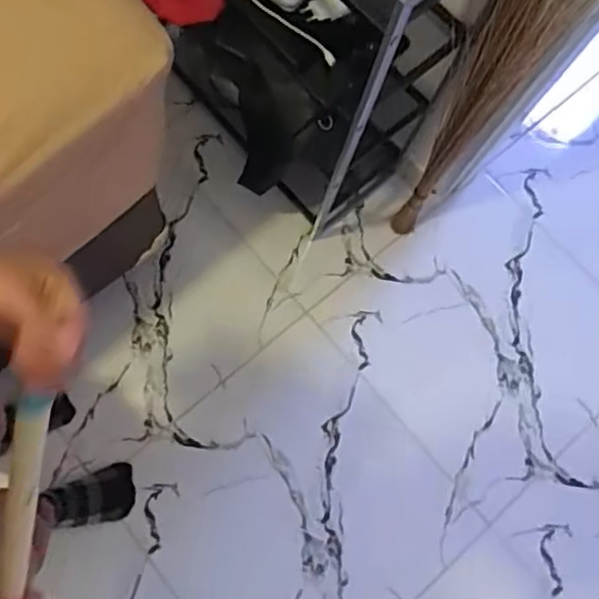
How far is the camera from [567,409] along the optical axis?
1.30 metres

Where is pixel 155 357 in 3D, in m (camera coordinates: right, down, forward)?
(-0.277, 0.107, 1.242)

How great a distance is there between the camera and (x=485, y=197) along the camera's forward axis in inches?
54.07

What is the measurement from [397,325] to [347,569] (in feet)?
1.46

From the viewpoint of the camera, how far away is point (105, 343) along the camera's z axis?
1.23 meters

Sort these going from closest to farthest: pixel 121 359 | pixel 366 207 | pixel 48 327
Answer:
pixel 48 327, pixel 121 359, pixel 366 207

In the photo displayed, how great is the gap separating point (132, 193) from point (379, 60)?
15.70 inches

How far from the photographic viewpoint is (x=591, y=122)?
4.767 feet

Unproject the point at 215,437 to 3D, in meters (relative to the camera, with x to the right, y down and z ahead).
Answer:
(-0.160, 0.250, 1.221)

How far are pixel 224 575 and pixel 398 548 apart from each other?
12.14 inches

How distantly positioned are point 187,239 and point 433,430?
59.8 centimetres

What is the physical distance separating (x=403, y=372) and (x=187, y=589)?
0.55m

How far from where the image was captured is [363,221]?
1350mm

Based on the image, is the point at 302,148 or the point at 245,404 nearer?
the point at 302,148

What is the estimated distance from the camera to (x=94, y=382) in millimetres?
1205

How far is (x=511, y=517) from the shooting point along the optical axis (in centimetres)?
124.2

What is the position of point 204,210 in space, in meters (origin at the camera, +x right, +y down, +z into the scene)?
(-0.199, -0.186, 1.321)

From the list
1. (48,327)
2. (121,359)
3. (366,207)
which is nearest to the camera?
(48,327)

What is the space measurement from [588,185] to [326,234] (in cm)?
57.8

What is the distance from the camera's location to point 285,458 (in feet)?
4.02

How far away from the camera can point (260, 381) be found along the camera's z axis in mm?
1253

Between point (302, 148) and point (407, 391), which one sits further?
point (407, 391)

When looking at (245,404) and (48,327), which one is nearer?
(48,327)
